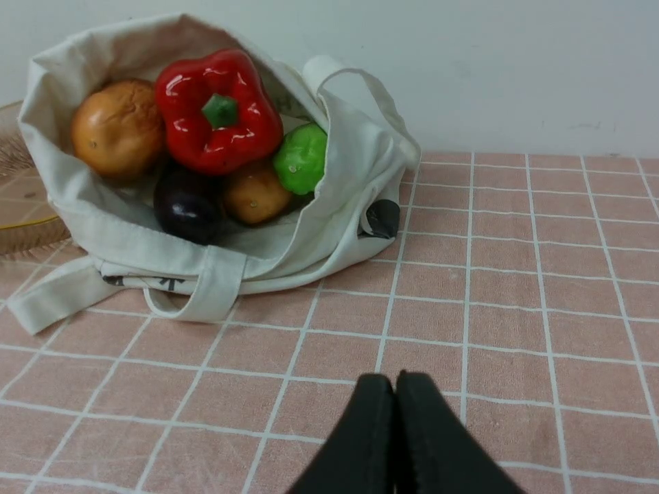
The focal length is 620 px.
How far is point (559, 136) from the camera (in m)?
0.581
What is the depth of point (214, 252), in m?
0.380
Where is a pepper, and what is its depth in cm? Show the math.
Pixel: (218, 109)
Endpoints: (205, 57), (233, 169)
Apparent size = sqrt((233 - 205)^2 + (169 - 57)^2) = 115 px
True size ≈ 7.3 cm
Depth = focal length * true size / apparent size = 620 * 7.3 / 115 = 39.4 cm
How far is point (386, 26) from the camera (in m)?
0.536
